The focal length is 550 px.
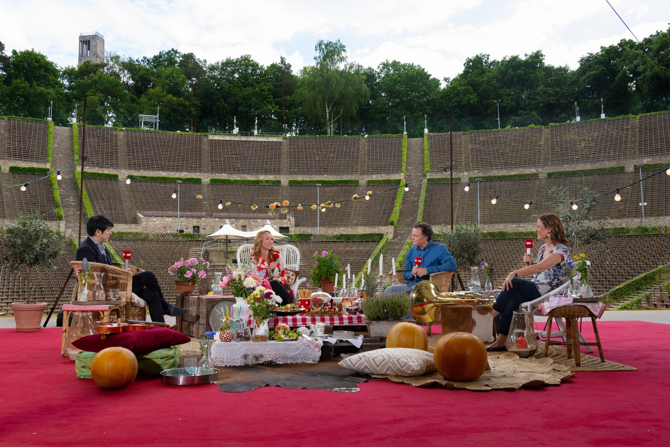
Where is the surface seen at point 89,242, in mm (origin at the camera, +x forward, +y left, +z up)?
(6820, 3016, -237)

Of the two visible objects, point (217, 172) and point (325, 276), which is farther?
point (217, 172)

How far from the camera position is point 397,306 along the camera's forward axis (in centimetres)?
640

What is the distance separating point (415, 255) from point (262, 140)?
33.2 meters

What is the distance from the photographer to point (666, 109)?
121 ft

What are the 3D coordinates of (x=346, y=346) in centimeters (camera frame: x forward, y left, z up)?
(637, -13, -141)

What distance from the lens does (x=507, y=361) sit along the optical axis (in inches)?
221

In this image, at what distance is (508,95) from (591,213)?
21362mm

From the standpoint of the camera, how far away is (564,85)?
48.5 metres

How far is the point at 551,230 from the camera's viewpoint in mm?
6309

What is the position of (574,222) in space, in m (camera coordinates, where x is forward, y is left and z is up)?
(20.47, -8.83, 0.03)

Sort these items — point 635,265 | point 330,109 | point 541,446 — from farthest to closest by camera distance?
point 330,109 → point 635,265 → point 541,446

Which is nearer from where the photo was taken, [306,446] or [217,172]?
[306,446]

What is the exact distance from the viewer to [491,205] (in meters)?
33.1

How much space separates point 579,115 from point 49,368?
44.3m

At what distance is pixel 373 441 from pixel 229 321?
3.13m

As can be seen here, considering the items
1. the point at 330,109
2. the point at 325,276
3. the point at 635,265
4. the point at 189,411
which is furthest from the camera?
the point at 330,109

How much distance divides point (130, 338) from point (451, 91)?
48946mm

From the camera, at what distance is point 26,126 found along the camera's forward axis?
35469 millimetres

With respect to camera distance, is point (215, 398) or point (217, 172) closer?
point (215, 398)

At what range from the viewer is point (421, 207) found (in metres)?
33.5

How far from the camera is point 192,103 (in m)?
49.2

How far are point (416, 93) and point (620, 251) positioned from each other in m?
31.9
